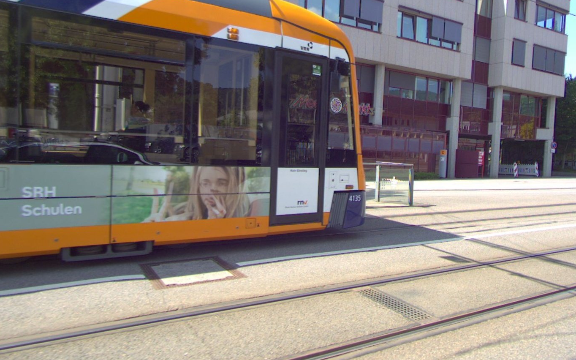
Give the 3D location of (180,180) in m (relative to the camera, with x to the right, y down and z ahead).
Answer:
(-1.23, 0.00, 4.74)

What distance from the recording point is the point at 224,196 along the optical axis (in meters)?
5.06

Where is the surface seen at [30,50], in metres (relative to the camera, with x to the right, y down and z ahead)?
(-3.59, -1.74, 5.73)

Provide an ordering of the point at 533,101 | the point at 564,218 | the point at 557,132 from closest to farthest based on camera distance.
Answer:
the point at 564,218 < the point at 533,101 < the point at 557,132

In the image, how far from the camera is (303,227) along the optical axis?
18.8 feet

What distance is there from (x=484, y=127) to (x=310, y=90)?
1219 inches

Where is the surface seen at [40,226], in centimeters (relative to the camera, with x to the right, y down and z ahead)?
(-240, 43, 406)

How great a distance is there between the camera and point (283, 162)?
5446 mm

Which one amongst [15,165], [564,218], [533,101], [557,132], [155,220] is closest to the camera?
[15,165]

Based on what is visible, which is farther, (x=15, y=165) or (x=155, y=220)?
(x=155, y=220)

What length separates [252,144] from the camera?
21.2 ft

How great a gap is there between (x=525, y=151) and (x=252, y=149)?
167 ft

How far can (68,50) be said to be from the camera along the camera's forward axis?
414 cm

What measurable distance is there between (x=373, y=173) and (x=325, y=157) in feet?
2.66

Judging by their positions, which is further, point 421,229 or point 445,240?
point 421,229

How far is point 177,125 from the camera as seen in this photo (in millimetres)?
6159

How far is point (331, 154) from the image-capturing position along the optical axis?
19.5 feet

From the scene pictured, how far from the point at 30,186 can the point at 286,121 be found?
2957 millimetres

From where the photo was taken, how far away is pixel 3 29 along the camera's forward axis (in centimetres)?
542

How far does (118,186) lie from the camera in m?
4.44

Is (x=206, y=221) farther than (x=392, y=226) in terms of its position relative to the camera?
No

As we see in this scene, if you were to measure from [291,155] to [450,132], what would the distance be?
2831cm

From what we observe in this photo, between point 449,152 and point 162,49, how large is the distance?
2839 cm
